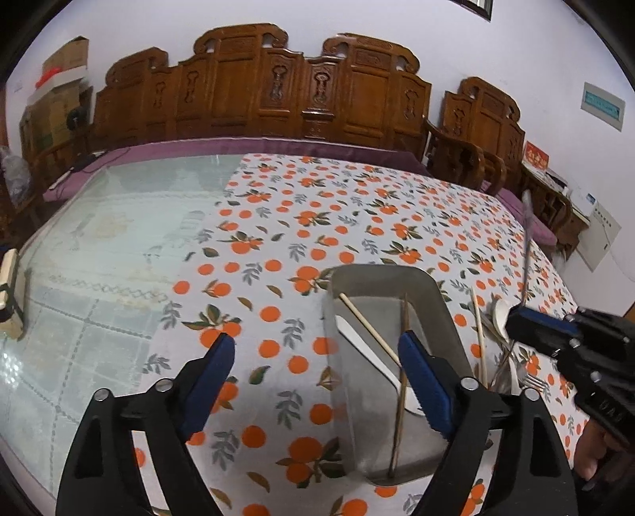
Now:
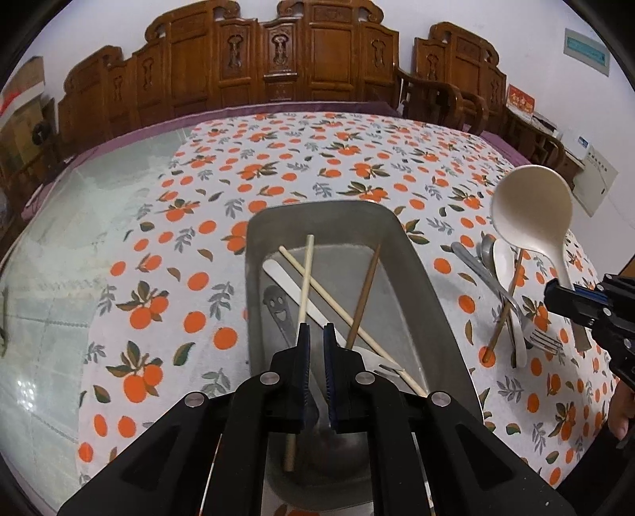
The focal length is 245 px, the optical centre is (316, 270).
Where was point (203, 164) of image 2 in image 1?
[259, 201]
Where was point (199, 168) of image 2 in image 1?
[256, 203]
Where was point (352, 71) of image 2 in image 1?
[384, 119]
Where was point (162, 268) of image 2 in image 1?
[232, 296]
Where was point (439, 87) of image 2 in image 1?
[464, 146]
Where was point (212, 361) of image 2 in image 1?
[286, 382]
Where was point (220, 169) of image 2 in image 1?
[277, 209]
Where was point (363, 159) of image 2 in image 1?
[401, 220]
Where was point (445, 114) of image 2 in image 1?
[466, 171]
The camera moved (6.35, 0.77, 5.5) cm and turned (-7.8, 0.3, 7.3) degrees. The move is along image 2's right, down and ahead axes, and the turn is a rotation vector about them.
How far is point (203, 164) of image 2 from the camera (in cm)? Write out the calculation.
Match in image 1: (259, 201)
Lens distortion: too large to triangulate
Estimated depth ≈ 34.6 cm
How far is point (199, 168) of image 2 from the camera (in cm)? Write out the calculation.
Match in image 1: (256, 203)
Lens distortion: too large to triangulate
Estimated depth ≈ 33.9 cm
